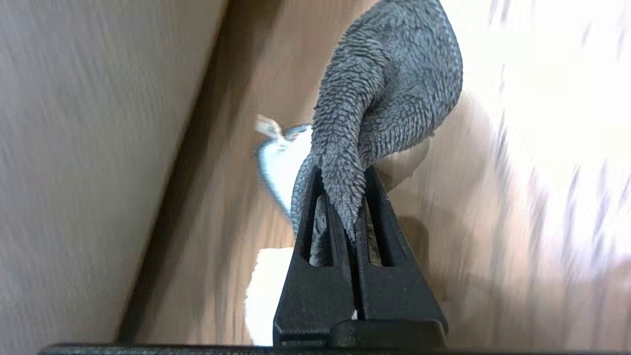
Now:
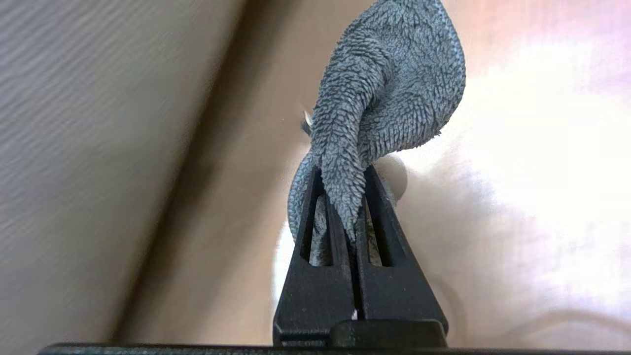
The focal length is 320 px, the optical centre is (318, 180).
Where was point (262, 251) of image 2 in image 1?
hidden
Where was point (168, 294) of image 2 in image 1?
[251, 114]
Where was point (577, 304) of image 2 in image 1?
out of view
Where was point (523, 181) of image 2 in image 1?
out of view
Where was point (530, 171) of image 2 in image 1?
out of view
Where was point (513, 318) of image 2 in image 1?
out of view
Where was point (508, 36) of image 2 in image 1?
out of view
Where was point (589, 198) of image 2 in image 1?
out of view
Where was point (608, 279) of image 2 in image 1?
out of view
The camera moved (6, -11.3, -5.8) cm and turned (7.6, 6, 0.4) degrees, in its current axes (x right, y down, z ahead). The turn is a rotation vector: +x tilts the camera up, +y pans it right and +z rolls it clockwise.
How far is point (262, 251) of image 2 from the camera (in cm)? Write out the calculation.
In image 1: hidden, so can't triangulate
Depth ≈ 24.8 cm
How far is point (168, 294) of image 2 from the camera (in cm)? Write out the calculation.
In image 1: (251, 114)
Lens distortion: small
Corrected for the turn = (251, 114) rotated by (-7.6, -6, -0.4) degrees = (216, 157)
Shift in y = 157 - 294 = -137 px
Pixels from centre = 157 - 180 = -23 px
Depth = (focal length · move down - pixels from centre · move ahead) / shift = (320 · (-11.3) - (-23) · (-5.8)) / (-137) = (-3616 - 133.4) / (-137) = -3749.4 / (-137) = 27.4 cm
